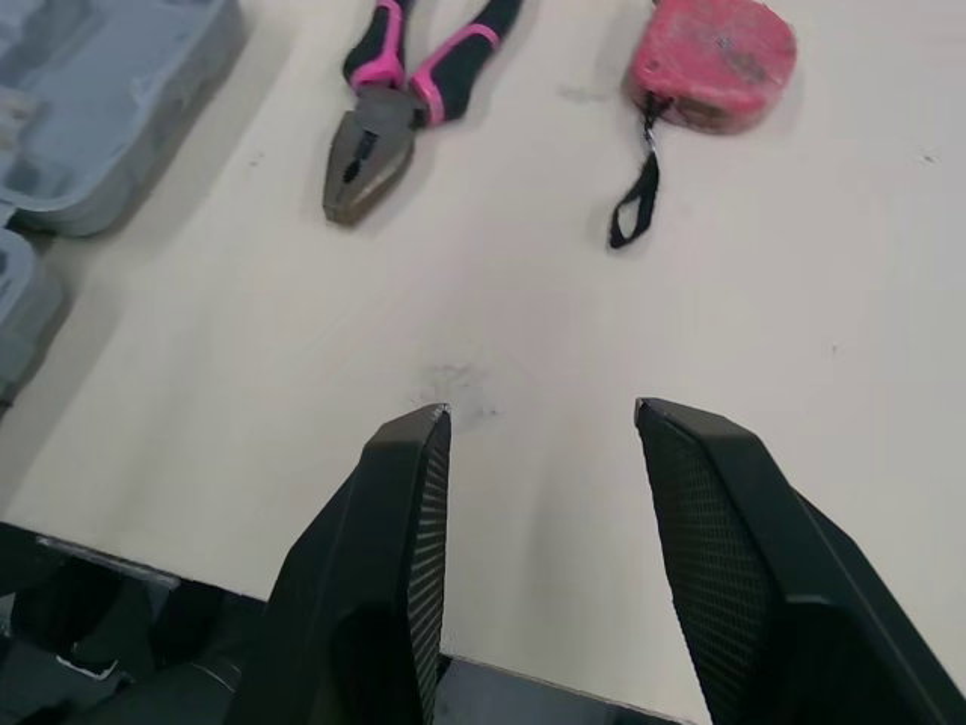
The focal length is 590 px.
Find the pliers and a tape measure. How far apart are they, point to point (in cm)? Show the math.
Pliers: pixel (397, 106), depth ≈ 22.0 cm
Tape measure: pixel (713, 59), depth ≈ 23.2 cm
Gap in the image plane ≈ 12.6 cm
Depth gap = 23.2 − 22.0 = 1.2 cm
Straight-line distance = √(gap in the image plane² + depth gap²) = √(12.6² + 1.2²) = 12.7 cm
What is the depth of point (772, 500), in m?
0.066
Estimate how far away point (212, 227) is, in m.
0.211
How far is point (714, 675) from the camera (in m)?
0.071
